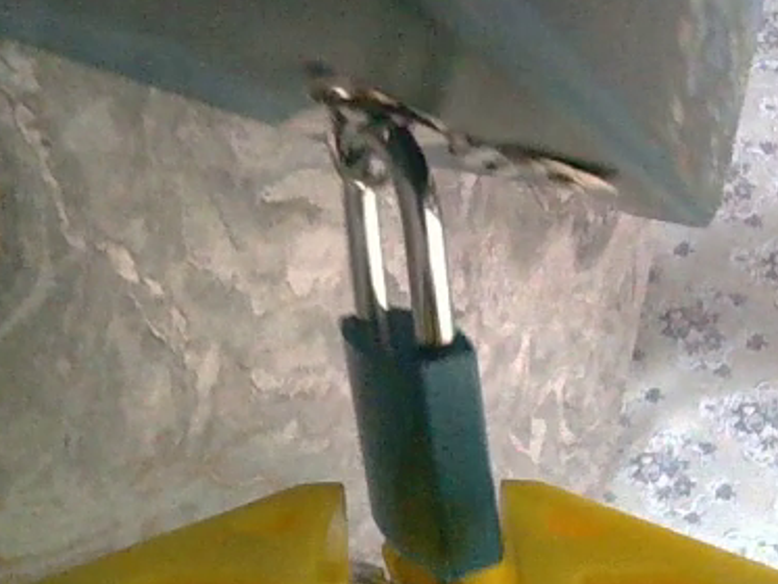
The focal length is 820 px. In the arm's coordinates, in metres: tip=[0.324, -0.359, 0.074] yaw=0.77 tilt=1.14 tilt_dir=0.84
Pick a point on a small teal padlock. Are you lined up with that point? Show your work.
Small teal padlock: at (420, 418)
Spot straight below the gripper: (420, 528)
Offset right in the picture ≈ -0.003 m
Offset up in the picture ≈ 0.017 m
Picture right, in the arm's axes = (cos(yaw), sin(yaw)) = (cos(0.77), sin(0.77)) = (0.718, 0.696)
Picture up, in the arm's axes = (-sin(yaw), cos(yaw)) = (-0.696, 0.718)
Move = offset right * picture right + offset up * picture up = -0.003 * (0.718, 0.696) + 0.017 * (-0.696, 0.718) = (-0.014, 0.010) m
Target = tip + move = (0.324, -0.359) + (-0.014, 0.010) = (0.310, -0.349) m
Distance to move = sqrt((-0.014)^2 + 0.010^2) = 0.017 m
Lined up (within 0.02 m)? 0.017 < 0.02, so yes
